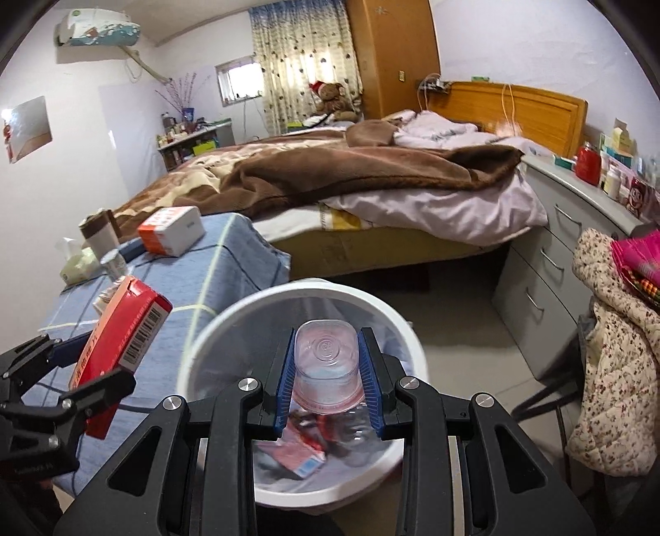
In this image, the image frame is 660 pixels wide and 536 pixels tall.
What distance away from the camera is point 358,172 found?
2.082 ft

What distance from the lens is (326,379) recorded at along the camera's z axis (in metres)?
0.120

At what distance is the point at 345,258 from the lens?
0.715 m

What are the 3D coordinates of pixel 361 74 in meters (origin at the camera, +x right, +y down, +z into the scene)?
(0.367, -1.940, 1.892)

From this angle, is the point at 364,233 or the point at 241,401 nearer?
the point at 241,401

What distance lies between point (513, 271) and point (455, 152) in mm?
424

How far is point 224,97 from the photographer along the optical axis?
2127 millimetres

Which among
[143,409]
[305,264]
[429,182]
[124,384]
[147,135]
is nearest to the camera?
[124,384]

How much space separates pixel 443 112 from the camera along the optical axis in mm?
1407

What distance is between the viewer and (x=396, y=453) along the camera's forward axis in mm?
145

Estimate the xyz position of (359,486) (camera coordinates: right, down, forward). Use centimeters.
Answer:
(2.5, 14.8, 13.0)

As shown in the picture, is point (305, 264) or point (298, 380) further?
point (305, 264)

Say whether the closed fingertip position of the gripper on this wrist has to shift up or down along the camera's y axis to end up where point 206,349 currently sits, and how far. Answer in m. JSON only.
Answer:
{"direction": "down", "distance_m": 0.047}

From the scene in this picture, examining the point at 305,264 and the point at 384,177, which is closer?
the point at 384,177

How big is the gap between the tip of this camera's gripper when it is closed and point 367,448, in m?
0.144

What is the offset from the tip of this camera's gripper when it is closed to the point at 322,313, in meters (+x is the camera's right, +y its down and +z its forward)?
(-0.002, 0.011, 0.179)

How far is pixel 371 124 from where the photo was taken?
0.974 meters

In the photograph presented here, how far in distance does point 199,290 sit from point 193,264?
0.081 metres

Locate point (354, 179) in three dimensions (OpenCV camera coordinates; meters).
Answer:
(0.080, -0.250, 0.640)

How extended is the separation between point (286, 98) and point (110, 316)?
9.019 feet

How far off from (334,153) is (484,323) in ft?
2.503

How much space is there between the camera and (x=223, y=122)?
2.233m

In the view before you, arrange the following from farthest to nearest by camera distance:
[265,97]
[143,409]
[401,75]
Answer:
[265,97] > [401,75] > [143,409]

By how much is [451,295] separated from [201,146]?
2508mm

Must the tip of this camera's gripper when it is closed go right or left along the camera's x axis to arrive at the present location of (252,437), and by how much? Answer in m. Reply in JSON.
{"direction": "left", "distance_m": 0.023}

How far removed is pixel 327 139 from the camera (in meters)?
1.430

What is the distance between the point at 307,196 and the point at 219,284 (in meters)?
0.452
